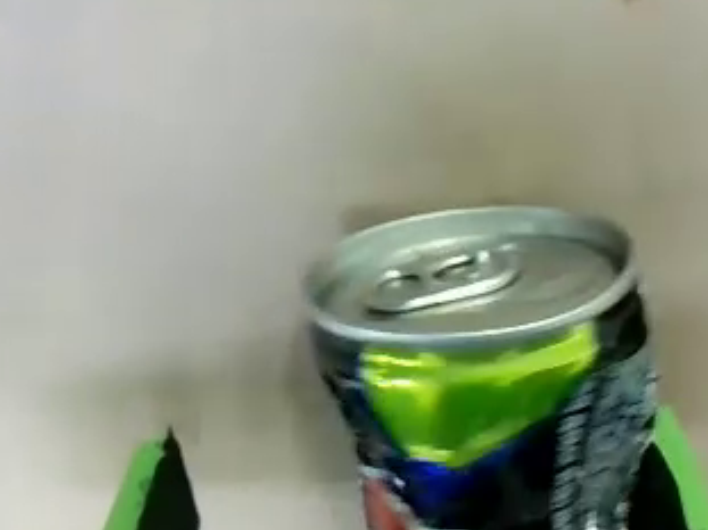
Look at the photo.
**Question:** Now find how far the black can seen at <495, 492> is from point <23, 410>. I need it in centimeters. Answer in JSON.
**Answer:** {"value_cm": 10.1}

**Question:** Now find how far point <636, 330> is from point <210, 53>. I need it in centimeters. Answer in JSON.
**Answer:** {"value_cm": 8.4}

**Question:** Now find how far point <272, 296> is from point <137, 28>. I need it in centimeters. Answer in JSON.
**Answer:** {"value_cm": 5.5}

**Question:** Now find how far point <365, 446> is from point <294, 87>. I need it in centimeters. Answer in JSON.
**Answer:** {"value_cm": 6.3}

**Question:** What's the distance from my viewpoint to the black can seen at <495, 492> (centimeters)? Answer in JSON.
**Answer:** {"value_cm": 11.5}

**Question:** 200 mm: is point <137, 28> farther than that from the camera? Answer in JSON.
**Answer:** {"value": false}

